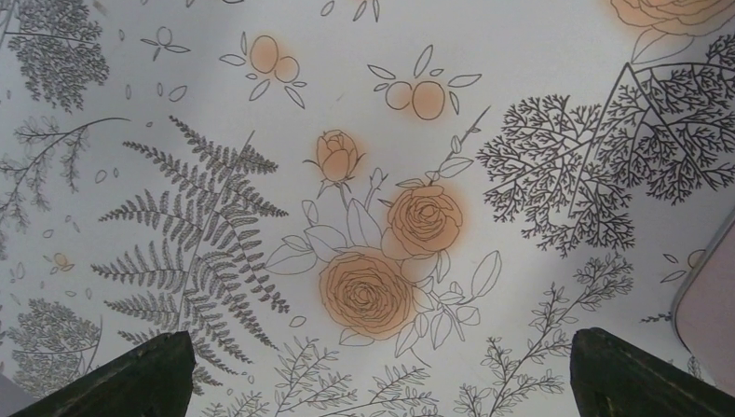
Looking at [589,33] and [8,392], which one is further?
[8,392]

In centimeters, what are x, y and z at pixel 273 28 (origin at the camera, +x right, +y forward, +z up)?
(-3.3, 14.0, 6.3)

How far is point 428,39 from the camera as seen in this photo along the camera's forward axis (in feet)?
0.422

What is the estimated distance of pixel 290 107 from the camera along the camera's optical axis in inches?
5.82

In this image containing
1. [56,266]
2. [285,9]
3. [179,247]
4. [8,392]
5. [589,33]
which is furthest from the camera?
[8,392]

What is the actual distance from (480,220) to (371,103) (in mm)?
56

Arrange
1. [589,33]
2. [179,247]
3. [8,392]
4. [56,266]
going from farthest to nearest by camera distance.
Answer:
[8,392]
[56,266]
[179,247]
[589,33]

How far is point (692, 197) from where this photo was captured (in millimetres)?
123

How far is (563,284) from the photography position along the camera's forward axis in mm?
142

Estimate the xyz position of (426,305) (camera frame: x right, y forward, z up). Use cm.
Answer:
(2.3, 15.9, -3.8)

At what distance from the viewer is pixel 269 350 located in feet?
0.615

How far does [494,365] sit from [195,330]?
13.9 cm

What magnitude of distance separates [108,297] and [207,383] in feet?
0.218

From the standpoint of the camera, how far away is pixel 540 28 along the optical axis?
0.120 metres

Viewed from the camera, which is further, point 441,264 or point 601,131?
point 441,264

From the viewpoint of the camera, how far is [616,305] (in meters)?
0.140

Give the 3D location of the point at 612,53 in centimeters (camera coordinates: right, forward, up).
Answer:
(7.2, 11.7, 4.6)

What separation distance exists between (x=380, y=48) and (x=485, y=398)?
143 mm

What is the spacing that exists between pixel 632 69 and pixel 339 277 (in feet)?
0.404

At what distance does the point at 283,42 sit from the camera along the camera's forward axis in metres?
0.141

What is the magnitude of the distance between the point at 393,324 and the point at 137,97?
13.9 centimetres

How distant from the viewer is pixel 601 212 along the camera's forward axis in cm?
13.1

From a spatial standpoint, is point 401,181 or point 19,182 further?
point 19,182
